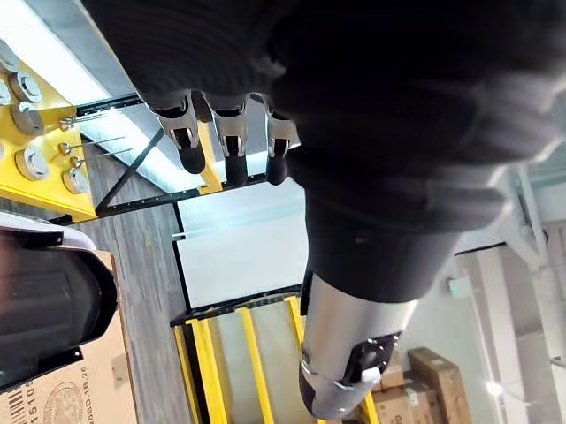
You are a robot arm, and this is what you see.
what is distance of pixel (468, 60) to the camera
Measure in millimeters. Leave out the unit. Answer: 39
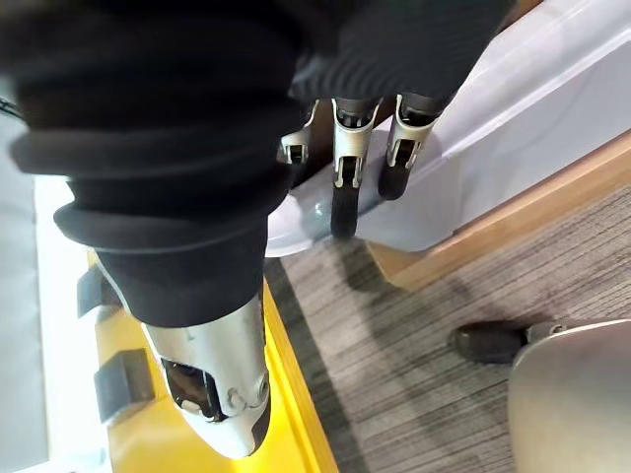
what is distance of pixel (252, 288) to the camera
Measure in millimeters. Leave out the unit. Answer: 72
